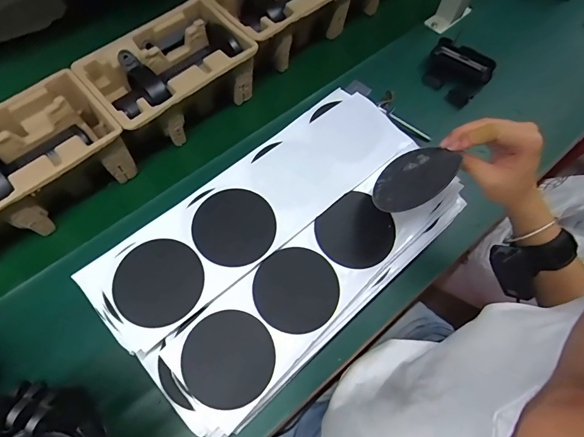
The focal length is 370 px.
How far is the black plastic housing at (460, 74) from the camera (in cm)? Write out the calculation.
Edge pixels: (431, 51), (489, 81)
Actual span ≈ 11.6 cm
Span in the image = √((489 − 431)² + (81 − 51)²) = 65 px
Distance = focal length × actual span ÷ span in the image = 370 × 11.6 ÷ 65 = 66.0 cm
